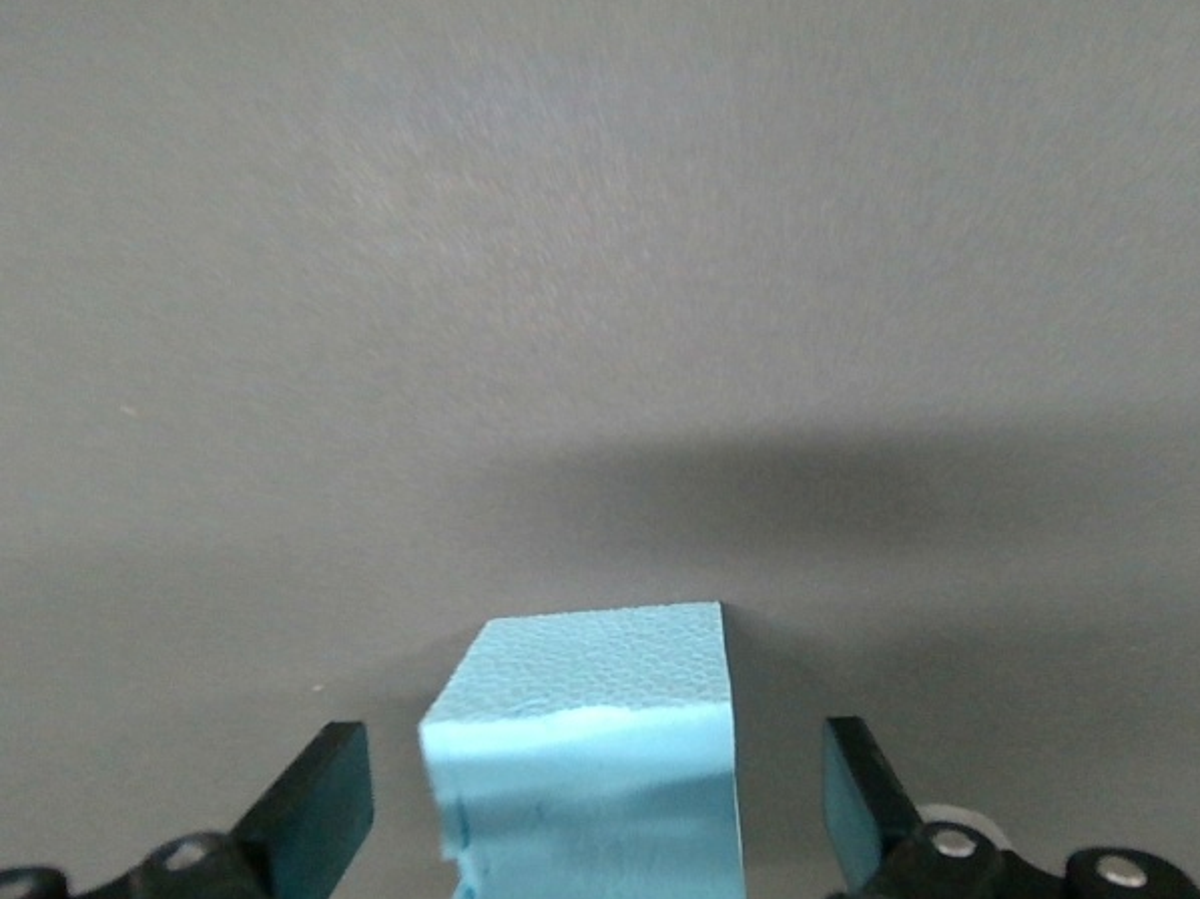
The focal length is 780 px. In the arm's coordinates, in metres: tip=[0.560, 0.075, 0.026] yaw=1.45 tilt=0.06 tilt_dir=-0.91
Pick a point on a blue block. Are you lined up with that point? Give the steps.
Blue block: at (590, 791)
Going straight down, the gripper lands at: (599, 770)
Gap right in the image ≈ 0.002 m
Gap up in the image ≈ 0.013 m (measured in the arm's xy plane; from this camera angle, the point appears below the landing spot)
Image right, in the arm's axes = (cos(yaw), sin(yaw)) = (cos(1.45), sin(1.45)) = (0.121, 0.993)
Image up, in the arm's axes = (-sin(yaw), cos(yaw)) = (-0.993, 0.121)
Move = gap right × image right + gap up × image up = 0.002 × (0.121, 0.993) + 0.013 × (-0.993, 0.121) = (-0.013, 0.004) m
New position = tip + move = (0.560, 0.075) + (-0.013, 0.004) = (0.547, 0.079) m
Distance to move = √((-0.013)² + 0.004²) = 0.014 m
Lined up (within 0.02 m)? 0.014 < 0.02, so yes
